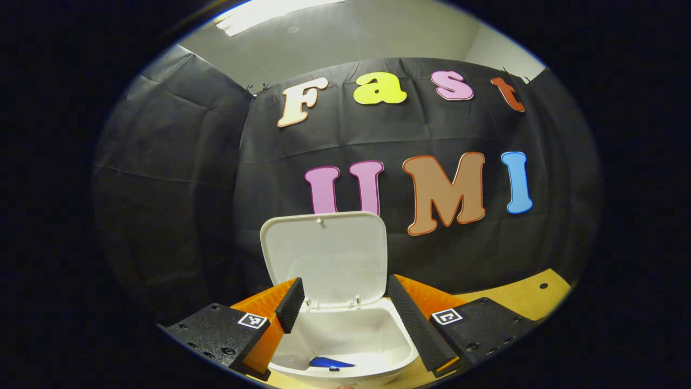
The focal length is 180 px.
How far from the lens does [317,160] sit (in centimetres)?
65.5

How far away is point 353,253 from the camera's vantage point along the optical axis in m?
0.23

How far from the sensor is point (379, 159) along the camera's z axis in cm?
58.4

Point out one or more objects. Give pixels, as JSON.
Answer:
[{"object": "white desktop bin", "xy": [345, 337]}, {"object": "pop can", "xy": [329, 362]}]

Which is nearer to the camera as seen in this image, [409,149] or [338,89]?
[409,149]

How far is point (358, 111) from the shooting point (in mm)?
619

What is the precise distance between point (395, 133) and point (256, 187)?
65.6 cm

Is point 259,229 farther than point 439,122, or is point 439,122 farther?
point 259,229

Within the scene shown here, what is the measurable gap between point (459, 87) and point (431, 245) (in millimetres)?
784

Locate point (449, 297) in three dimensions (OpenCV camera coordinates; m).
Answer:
(0.069, 0.077, 0.079)

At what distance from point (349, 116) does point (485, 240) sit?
77.1 cm

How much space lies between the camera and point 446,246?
510 millimetres

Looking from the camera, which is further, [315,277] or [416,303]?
[315,277]

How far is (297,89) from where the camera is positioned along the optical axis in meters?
0.71

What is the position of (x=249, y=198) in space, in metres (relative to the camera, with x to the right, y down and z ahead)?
(-0.451, 0.011, 0.715)

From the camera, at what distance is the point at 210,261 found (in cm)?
49.2

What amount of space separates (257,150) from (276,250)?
0.71 metres

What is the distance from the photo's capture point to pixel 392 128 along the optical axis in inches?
22.75
